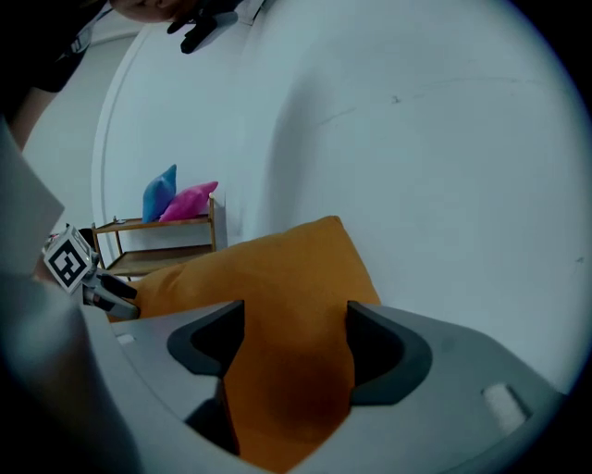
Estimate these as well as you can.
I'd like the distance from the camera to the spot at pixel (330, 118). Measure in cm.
about 21.6 cm
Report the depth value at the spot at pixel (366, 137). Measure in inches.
about 6.7 in
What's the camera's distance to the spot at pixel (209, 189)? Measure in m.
about 0.686 m
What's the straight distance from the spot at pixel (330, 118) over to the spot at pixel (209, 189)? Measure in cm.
about 72.5 cm
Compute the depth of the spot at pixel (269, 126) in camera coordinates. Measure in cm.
about 42.5 cm
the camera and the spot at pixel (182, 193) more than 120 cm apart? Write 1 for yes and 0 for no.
0
